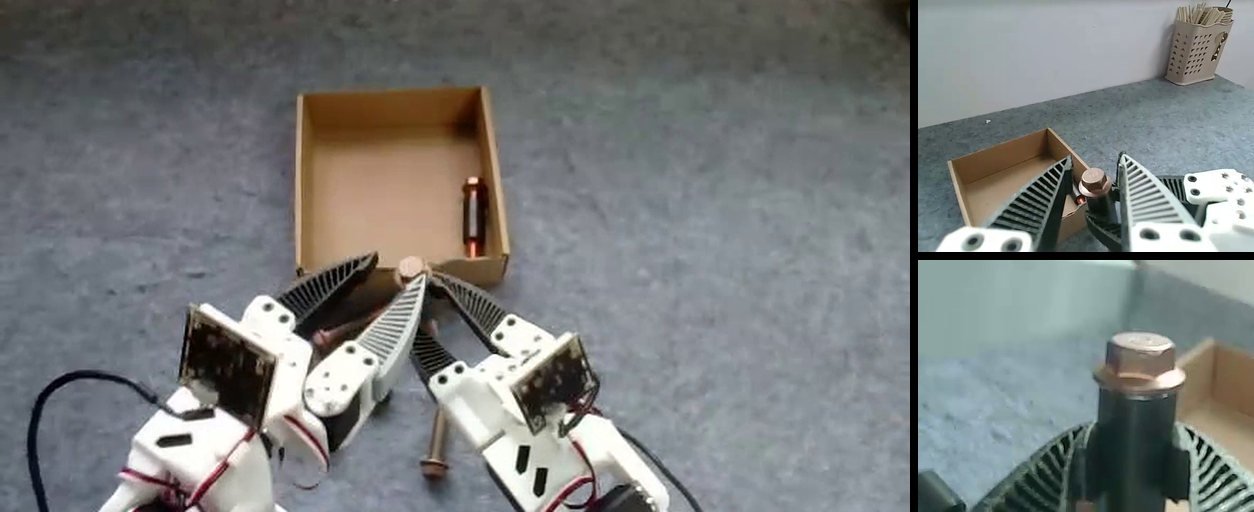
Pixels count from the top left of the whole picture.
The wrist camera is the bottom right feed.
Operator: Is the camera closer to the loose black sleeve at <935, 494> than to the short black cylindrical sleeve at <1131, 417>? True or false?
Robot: false
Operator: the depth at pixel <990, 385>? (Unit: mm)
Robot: approx. 389 mm
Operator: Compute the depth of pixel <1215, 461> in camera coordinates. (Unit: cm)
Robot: approx. 10.6 cm
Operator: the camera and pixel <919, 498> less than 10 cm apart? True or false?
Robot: false
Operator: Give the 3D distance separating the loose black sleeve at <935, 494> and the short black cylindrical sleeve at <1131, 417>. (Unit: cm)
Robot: approx. 19.8 cm
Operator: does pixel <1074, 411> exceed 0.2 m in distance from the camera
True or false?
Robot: true
